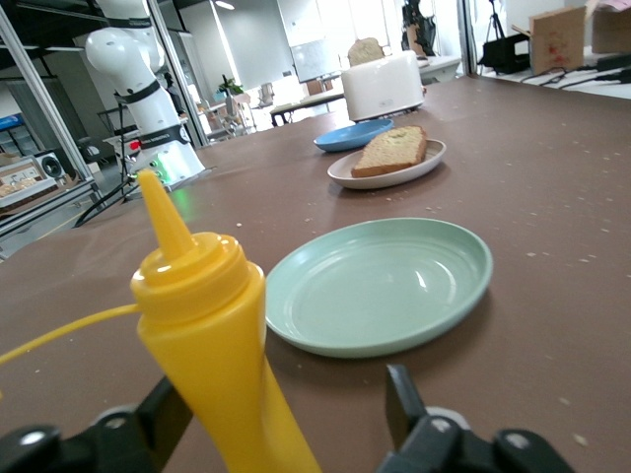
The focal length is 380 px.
The yellow squeeze bottle seen at column 212, row 335: does the gripper go up or down in its camera picture to point straight at it?
The gripper should go up.

Please report the distance between the fingertips and the mint-green plate seen at column 380, row 286. I need it in millimeters.
191 mm from the fingertips.

In this wrist-cam shot, is the yellow squeeze bottle seen at column 212, row 335 on the left or the right side of the fingers?
Going by the photo, left.

Work out how far the yellow squeeze bottle seen at column 212, row 335 is from the camera's viewpoint. I need it in millimeters.
Roughly 108 mm from the viewpoint.

